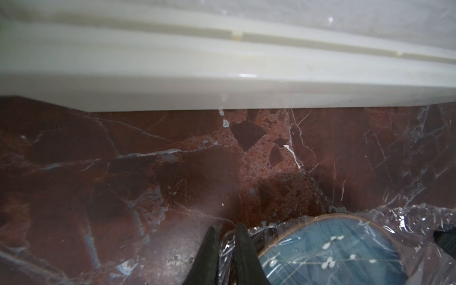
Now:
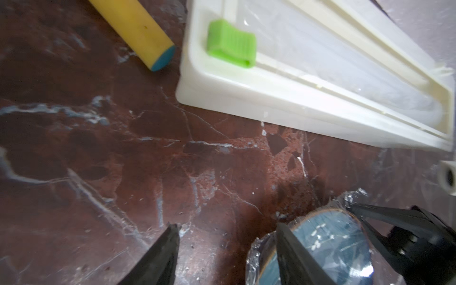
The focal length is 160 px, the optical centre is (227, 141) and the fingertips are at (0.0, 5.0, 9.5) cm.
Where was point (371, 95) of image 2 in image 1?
[365, 26]
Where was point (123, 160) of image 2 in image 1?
[28, 199]
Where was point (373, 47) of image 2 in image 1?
out of view
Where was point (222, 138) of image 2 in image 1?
[163, 143]
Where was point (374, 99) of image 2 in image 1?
[375, 32]
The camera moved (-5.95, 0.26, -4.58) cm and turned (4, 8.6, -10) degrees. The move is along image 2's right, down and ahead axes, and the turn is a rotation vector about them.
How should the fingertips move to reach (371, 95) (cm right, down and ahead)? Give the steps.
Same point in image 1: (365, 26)
Lens distortion: small
Corrected for the turn = (365, 26) rotated by (-4, -8.6, 10) degrees = (337, 73)
Parallax in x = 337 - 371 = -34 px
Pixels from centre = 337 - 227 = 110 px
Depth = (focal length * move right - pixels from centre * move ahead) / parallax = (160 * (-5.95) - 110 * (-4.58)) / (-34) = (-952 - (-503.8)) / (-34) = -448.2 / (-34) = 13.2 cm
Right of the camera: about 11.9 cm
Down from the camera: about -3.6 cm
Offset = (right, down, depth) - fingertips = (11.9, -3.6, 13.2) - (0.0, 5.0, 9.5) = (11.9, -8.6, 3.7) cm
Between the fingers? no
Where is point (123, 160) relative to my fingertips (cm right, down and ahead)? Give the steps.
Same point in image 1: (28, 199)
Lens distortion: small
Corrected for the turn = (28, 199) rotated by (-4, -8.6, 10) degrees = (-66, 180)
Parallax in x = -66 - 123 = -189 px
Pixels from centre = -66 - 227 = -293 px
Depth = (focal length * move right - pixels from centre * move ahead) / parallax = (160 * (-5.95) - (-293) * (-4.58)) / (-189) = (-952 - 1341.94) / (-189) = -2293.94 / (-189) = 12.1 cm
Right of the camera = (x - centre x) * depth / focal length = (123 - 227) * 12.1 / 160 = -7.9 cm
Down from the camera = (y - centre y) * depth / focal length = (160 - 141) * 12.1 / 160 = 1.4 cm
Offset = (right, down, depth) - fingertips = (-7.9, 1.4, 12.1) - (0.0, 5.0, 9.5) = (-7.9, -3.6, 2.6) cm
Between the fingers? no
